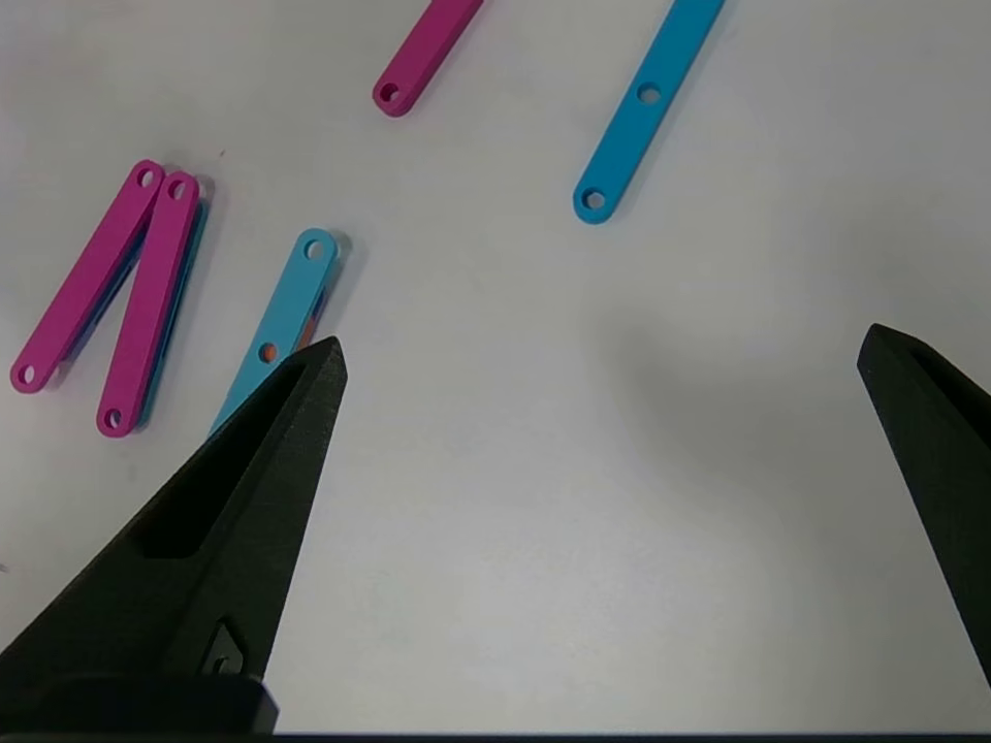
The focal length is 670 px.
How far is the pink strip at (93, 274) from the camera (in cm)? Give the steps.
True size ≈ 12.9 cm
Edge pixels: (22, 392), (159, 166)
Size in pixels = √((159 − 22)² + (392 − 166)²) = 264 px
Depth = focal length × true size / size in pixels = 670 × 12.9 / 264 = 32.7 cm
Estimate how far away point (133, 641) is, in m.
0.068
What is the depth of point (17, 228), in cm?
35.2
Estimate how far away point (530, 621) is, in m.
0.268
